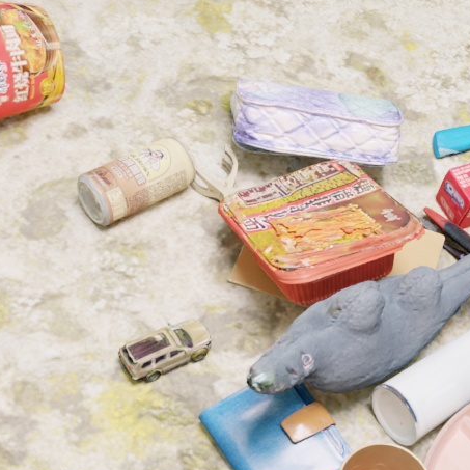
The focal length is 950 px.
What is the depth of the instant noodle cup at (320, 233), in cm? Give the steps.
Edges: (258, 264), (406, 208)
True span: about 16.3 cm
Span in the image = sqrt((406 - 258)^2 + (264 - 208)^2) = 158 px
Distance from the camera = focal length * true span / span in the image = 950 * 16.3 / 158 = 98.0 cm
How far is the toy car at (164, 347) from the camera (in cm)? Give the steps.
Edges: (124, 369), (208, 333)
True span: about 9.0 cm
Span in the image = sqrt((208 - 124)^2 + (369 - 333)^2) = 91 px
Distance from the camera = focal length * true span / span in the image = 950 * 9.0 / 91 = 94.0 cm
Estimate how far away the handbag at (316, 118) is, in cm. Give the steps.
Edges: (231, 112), (400, 134)
True span: about 19.5 cm
Span in the image = sqrt((400 - 231)^2 + (134 - 112)^2) = 170 px
Distance from the camera = focal length * true span / span in the image = 950 * 19.5 / 170 = 109.0 cm
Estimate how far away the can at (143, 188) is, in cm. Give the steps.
Edges: (81, 206), (189, 157)
True span: about 12.7 cm
Span in the image = sqrt((189 - 81)^2 + (206 - 157)^2) = 119 px
Distance from the camera = focal length * true span / span in the image = 950 * 12.7 / 119 = 101.4 cm
